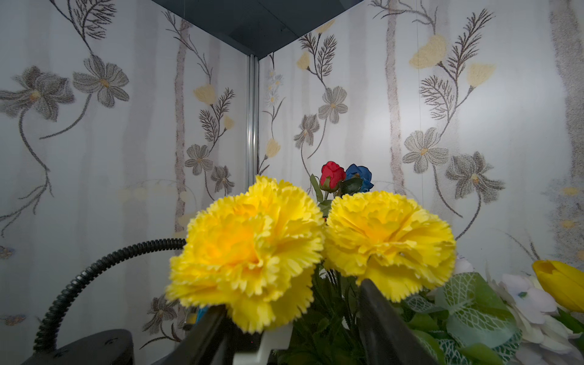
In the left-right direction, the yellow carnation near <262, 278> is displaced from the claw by thirteen millimetres to the left.
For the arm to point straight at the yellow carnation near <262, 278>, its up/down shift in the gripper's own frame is twenty-four millimetres up.
